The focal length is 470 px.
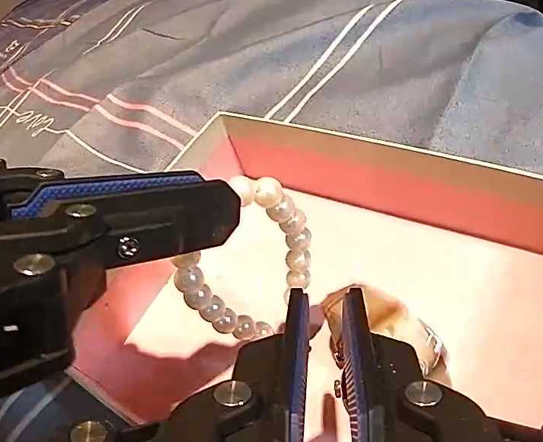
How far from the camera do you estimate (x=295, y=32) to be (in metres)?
0.320

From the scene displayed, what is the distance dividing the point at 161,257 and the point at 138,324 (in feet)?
0.439

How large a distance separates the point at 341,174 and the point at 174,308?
10.6 centimetres

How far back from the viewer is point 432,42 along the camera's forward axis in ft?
0.976

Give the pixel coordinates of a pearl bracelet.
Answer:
(247, 268)

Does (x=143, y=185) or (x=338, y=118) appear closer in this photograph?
(x=143, y=185)

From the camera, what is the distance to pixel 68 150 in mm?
329

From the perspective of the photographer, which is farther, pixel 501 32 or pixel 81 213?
pixel 501 32

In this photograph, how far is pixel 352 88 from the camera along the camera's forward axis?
11.52 inches

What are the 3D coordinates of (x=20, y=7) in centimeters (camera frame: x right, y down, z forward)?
(-48.4, -38.4, 72.5)

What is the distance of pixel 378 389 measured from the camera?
83 millimetres

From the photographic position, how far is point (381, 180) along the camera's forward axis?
212mm

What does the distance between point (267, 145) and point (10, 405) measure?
0.194 m

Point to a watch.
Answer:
(410,321)

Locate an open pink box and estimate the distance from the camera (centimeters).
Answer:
[475, 176], 17.8 centimeters

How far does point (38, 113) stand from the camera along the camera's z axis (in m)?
0.403

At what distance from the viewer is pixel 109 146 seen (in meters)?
0.318

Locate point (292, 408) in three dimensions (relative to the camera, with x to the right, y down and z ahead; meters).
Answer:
(0.003, 0.034, 0.080)

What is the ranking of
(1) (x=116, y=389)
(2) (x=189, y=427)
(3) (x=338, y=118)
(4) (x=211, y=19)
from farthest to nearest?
(4) (x=211, y=19) > (3) (x=338, y=118) > (1) (x=116, y=389) > (2) (x=189, y=427)

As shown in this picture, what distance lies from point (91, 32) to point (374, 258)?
43.6 cm
